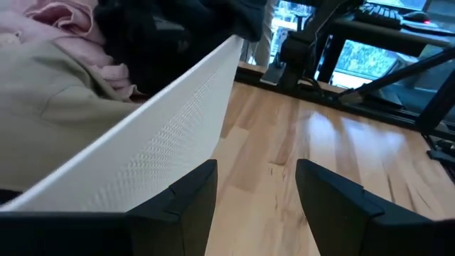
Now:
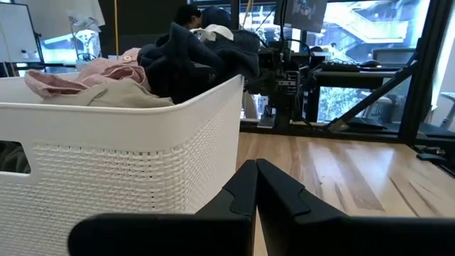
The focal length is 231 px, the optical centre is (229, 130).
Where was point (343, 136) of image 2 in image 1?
[353, 111]
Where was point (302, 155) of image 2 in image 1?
[300, 127]
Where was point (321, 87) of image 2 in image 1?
[347, 40]
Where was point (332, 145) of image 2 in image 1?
[337, 119]
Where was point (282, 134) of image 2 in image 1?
[286, 93]
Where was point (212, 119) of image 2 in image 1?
[148, 141]
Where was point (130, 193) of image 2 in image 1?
out of view
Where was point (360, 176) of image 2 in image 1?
[355, 167]
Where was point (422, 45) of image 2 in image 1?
out of view
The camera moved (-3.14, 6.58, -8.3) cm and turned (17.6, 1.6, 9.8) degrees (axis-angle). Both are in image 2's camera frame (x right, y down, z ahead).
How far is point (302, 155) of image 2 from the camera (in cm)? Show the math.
Same point in image 1: (300, 127)
Lens distortion: small
Without the rotation = (300, 127) rotated by (-17.6, -1.6, -9.8) degrees = (300, 187)
Shift in y = 187 - 155 = 32 px
Pixels from centre = 187 - 130 = 57 px
Depth = (focal length * move down - pixels from centre * move ahead) / shift = (231 * 6.58 - 57 * (-8.3)) / 32 = (1519.98 - (-473.1)) / 32 = 1993.08 / 32 = 62.3 cm
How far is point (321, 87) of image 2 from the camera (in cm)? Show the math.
Same point in image 1: (347, 40)
Lens distortion: small
Without the rotation = (347, 40) rotated by (-17.6, -1.6, -9.8) degrees = (321, 99)
Shift in y = 99 - 87 = 12 px
Pixels from centre = 99 - 130 = -31 px
Depth = (focal length * move down - pixels from centre * move ahead) / shift = (231 * 6.58 - (-31) * (-8.3)) / 12 = (1519.98 - 257.3) / 12 = 1262.68 / 12 = 105.2 cm
